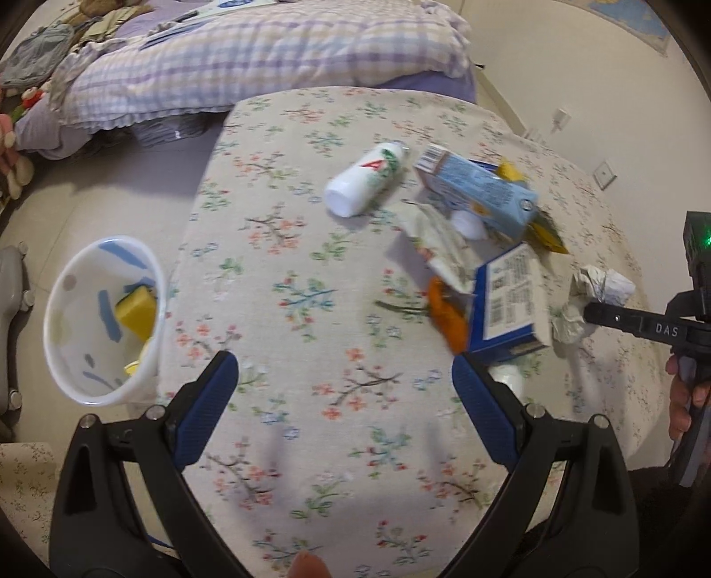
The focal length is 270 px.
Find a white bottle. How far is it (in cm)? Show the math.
Position in the image: (365, 182)
Endpoints: (352, 163), (382, 193)
Size in the image = sqrt((382 - 352)^2 + (193 - 163)^2) = 42 px
Real size ≈ 3.8 cm
Depth = focal length * real size / size in the image = 270 * 3.8 / 42 = 24.4 cm
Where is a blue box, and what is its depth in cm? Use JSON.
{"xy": [507, 307], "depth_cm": 16.5}
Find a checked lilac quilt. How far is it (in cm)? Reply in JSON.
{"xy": [222, 67], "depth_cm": 37.1}
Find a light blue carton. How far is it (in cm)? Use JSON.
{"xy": [480, 187], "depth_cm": 20.4}
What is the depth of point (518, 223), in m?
0.189
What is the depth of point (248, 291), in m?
0.204
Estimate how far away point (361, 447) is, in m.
0.160
